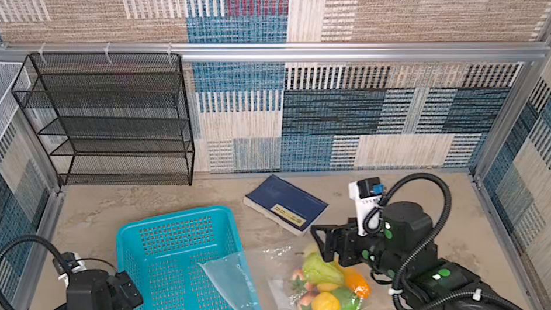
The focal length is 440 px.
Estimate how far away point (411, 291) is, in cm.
61.1
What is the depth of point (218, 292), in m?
0.831
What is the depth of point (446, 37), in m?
0.962
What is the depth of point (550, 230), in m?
0.986
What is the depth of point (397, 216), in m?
0.632
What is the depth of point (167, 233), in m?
1.024
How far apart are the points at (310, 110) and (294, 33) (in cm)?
21.2
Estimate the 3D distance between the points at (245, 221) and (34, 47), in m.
0.605
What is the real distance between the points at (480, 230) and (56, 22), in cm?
109.3
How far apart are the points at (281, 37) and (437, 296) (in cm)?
64.4
